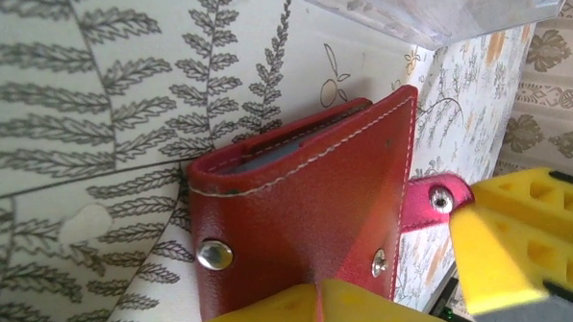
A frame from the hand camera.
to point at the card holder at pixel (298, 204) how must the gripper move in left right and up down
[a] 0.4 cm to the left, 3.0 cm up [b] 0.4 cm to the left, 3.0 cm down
[a] 0.4 cm to the left, 3.0 cm up
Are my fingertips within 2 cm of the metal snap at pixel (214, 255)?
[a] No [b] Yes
[a] No
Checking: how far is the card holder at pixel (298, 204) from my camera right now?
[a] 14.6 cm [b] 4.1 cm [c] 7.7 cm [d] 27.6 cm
[c] 7.7 cm
